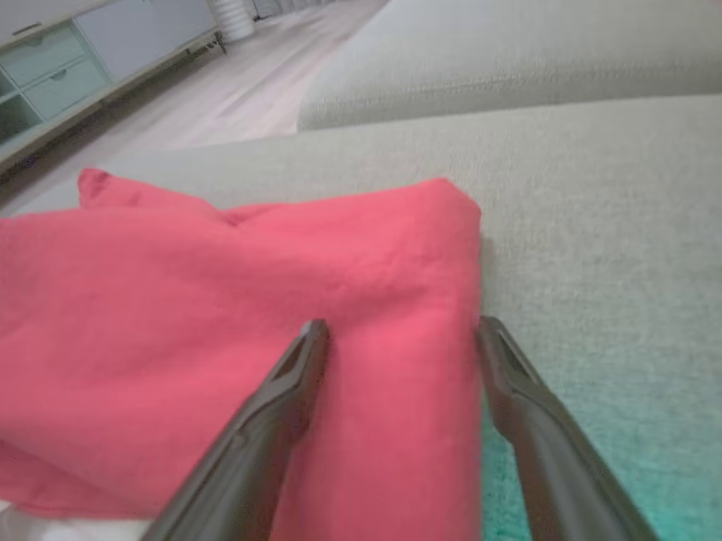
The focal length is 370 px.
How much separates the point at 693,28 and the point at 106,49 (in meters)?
2.52

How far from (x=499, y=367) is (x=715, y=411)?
0.192 ft

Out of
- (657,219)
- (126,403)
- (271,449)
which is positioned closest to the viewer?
(271,449)

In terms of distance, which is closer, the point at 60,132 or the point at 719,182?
the point at 719,182

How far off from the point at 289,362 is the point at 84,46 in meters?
2.55

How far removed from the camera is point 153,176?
0.34m

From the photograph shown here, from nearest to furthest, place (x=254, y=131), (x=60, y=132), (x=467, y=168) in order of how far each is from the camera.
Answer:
(x=467, y=168) → (x=254, y=131) → (x=60, y=132)

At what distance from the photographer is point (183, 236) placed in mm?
135

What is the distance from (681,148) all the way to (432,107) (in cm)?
30.7

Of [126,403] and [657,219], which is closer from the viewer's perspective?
[126,403]

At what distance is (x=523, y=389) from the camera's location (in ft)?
0.24

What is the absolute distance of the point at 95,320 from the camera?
0.13 meters

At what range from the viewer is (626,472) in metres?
0.08

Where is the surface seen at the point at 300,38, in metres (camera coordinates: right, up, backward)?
(-0.384, 1.498, -2.541)

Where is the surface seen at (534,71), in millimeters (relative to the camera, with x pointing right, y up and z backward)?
(181, 209, -385)

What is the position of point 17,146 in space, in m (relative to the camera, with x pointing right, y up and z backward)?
(-1.492, 0.540, -1.735)

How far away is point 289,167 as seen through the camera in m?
0.27

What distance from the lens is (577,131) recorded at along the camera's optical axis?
201 millimetres

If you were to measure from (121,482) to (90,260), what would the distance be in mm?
81

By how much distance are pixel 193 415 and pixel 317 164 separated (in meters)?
0.19

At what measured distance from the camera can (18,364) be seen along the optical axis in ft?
0.42

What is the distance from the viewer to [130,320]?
12.4cm

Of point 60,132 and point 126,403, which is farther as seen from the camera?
point 60,132
